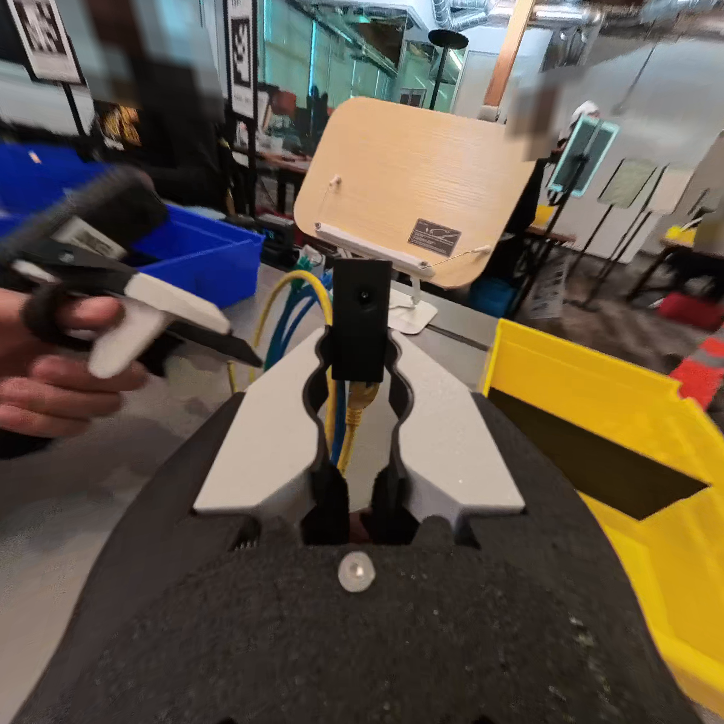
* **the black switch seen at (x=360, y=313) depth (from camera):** 13 cm
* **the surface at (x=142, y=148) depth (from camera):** 103 cm
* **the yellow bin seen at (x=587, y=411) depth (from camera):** 41 cm
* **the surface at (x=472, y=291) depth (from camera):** 240 cm
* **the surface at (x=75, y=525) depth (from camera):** 21 cm
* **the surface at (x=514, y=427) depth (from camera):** 8 cm
